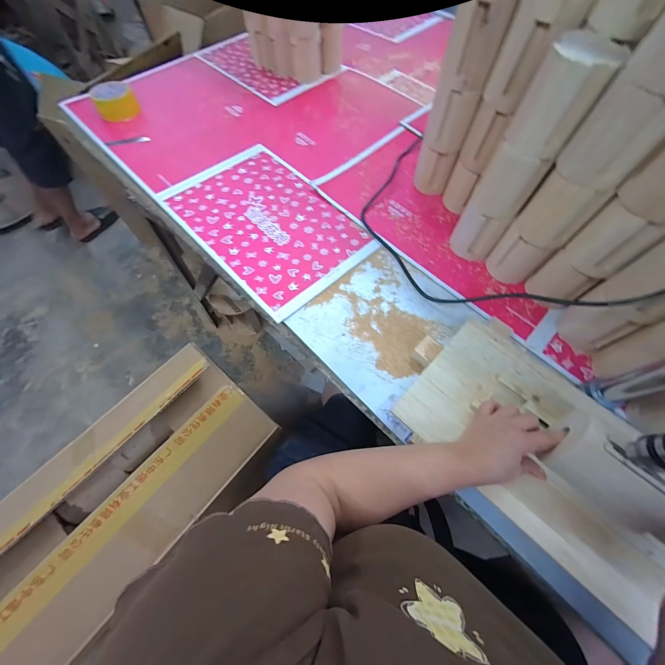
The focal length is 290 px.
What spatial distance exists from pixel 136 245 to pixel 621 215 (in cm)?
174.4

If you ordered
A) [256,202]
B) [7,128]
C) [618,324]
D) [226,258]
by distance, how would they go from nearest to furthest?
[618,324] → [226,258] → [256,202] → [7,128]

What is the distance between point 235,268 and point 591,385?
0.594 metres

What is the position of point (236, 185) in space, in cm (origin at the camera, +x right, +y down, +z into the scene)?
(-21.0, -32.2, 63.6)

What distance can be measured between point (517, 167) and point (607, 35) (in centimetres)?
14.0

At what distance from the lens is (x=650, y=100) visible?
0.282m

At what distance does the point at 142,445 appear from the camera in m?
0.560

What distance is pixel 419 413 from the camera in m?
0.398

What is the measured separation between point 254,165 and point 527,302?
2.092 feet

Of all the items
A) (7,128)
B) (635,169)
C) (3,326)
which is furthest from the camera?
(3,326)

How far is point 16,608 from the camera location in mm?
364

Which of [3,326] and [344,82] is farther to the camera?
[3,326]

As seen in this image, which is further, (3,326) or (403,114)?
(3,326)

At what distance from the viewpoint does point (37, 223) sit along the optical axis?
147.0 centimetres

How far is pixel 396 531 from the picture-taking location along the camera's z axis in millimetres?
245

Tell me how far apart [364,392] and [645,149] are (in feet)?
1.403

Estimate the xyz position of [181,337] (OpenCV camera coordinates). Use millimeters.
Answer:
(-642, 20, 1237)

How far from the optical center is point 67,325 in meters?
1.266

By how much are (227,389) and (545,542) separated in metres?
0.465

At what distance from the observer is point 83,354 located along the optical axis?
1.204 metres

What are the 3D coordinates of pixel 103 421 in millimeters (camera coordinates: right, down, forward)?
(-419, 164, 532)

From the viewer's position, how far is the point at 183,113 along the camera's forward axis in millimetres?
758

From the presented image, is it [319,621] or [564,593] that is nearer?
[319,621]
